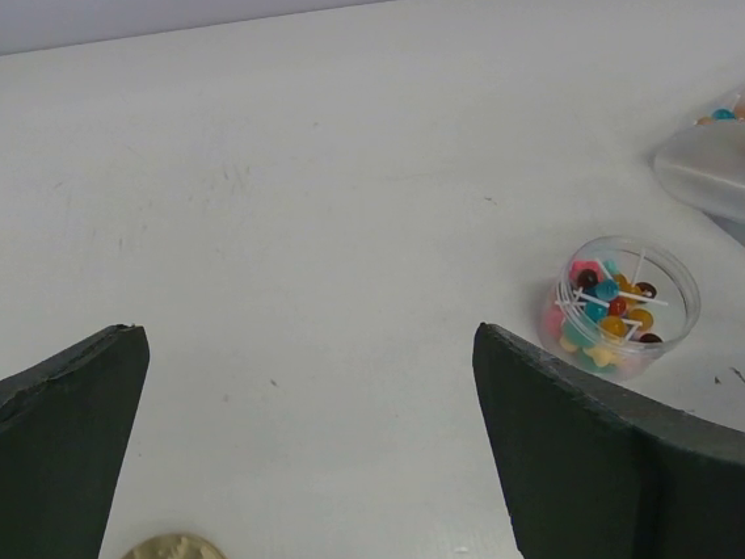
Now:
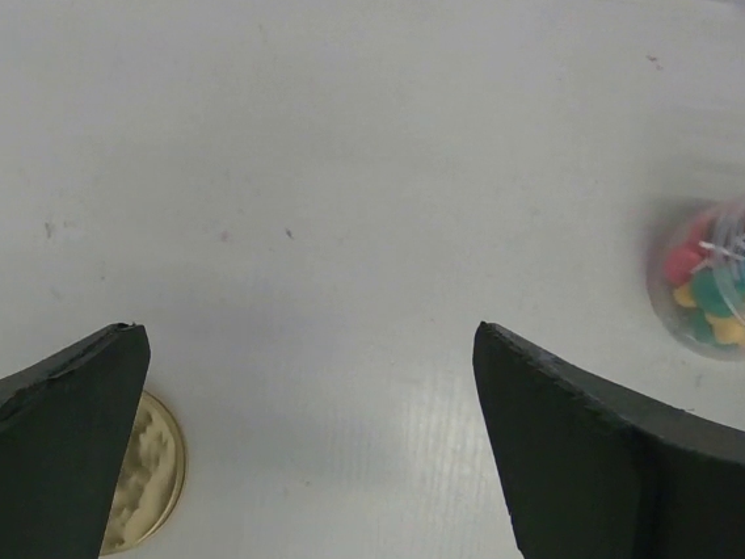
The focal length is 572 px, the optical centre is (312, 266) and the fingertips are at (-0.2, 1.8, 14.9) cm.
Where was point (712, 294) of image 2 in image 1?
[577, 334]
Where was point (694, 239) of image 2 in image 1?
[553, 302]
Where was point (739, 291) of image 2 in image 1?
[585, 324]
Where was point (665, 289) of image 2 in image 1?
[554, 344]
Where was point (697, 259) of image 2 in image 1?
[560, 315]
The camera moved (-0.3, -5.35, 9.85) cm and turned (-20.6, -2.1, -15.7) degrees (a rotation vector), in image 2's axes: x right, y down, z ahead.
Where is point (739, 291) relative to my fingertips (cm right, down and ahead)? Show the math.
Same point in image 1: (585, 324)
Lens distortion: small
Without the rotation = (585, 324) rotated by (20.6, 2.1, 15.7) degrees = (614, 195)
Disparity in x = 614 - 739 = -125 px
Pixels from centre = 614 - 312 = 302 px
Depth = (focal length * move right - pixels from centre * move ahead) / disparity = (572 * (-0.3) - 302 * 9.85) / (-125) = (-171.6 - 2974.7) / (-125) = -3146.3 / (-125) = 25.2 cm
Right of the camera: about 19.1 cm
Down from the camera: about 1.1 cm
From the fingertips = (right, down, depth) - fingertips = (19.1, 1.1, 25.2) - (-0.2, 1.8, 14.9) = (19.3, -0.7, 10.3) cm
Is that point where the fingertips would close? no
